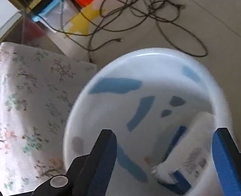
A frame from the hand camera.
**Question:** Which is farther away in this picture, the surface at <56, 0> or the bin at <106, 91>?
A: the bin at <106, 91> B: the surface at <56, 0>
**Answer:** B

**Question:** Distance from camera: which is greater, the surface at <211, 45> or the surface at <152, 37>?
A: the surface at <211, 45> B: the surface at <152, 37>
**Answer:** B

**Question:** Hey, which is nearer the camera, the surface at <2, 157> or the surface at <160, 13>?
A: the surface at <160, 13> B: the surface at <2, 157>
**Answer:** B

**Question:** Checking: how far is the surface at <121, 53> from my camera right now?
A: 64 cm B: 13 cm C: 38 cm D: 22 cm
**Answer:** A

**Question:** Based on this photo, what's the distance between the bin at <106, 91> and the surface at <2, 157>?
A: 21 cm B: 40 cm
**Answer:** A

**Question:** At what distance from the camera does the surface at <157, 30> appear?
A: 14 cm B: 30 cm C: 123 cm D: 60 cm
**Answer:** D

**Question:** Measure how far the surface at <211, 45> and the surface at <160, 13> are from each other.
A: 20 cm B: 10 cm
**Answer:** A

